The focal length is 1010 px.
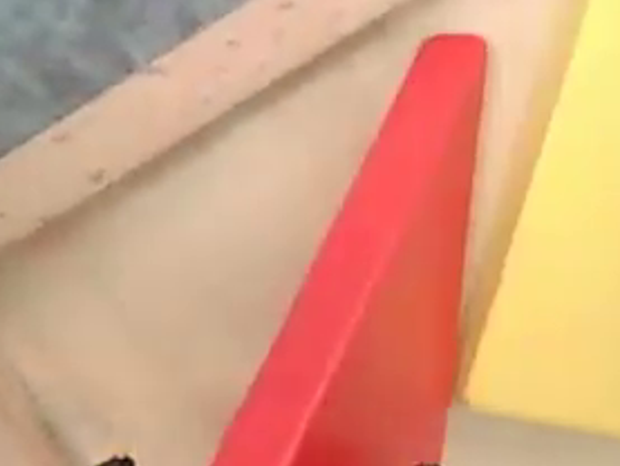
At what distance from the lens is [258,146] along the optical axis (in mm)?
137

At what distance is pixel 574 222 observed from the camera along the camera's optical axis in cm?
14.0

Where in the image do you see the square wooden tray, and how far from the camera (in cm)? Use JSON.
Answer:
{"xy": [155, 92], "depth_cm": 12.7}

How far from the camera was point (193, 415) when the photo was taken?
0.143 meters

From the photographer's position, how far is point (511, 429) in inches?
5.89

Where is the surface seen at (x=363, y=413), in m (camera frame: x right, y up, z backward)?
(0.006, -0.021, -0.120)

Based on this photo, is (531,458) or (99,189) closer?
(99,189)

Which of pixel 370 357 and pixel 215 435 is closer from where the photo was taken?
pixel 370 357

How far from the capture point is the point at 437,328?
5.39 inches

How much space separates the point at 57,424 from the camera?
14.0 centimetres

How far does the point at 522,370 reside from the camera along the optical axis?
0.143 m

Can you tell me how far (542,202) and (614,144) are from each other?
12mm

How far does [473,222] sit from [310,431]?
4.6cm

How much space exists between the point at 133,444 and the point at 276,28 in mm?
61

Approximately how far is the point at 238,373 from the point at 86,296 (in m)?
0.024

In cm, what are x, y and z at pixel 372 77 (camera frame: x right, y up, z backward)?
(0.8, 2.0, -13.9)

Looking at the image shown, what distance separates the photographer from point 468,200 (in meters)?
0.139
